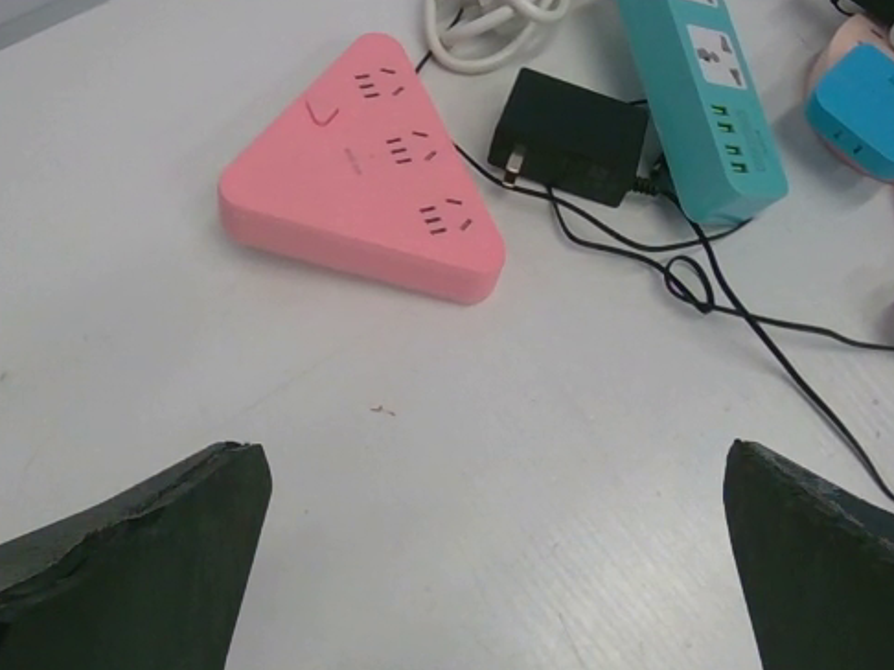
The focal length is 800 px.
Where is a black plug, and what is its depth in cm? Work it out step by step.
Pixel: (571, 137)
Edge pixels: (500, 119), (636, 165)
Span in the image = √((636 − 500)² + (165 − 119)²) = 144 px
Physical span ≈ 7.1 cm
Depth = focal length × physical span ÷ span in the image = 800 × 7.1 ÷ 144 = 39.4 cm
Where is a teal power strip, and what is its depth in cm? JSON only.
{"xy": [703, 72], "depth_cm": 39.5}
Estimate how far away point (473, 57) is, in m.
0.453
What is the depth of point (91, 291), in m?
0.393
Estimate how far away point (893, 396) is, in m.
0.394
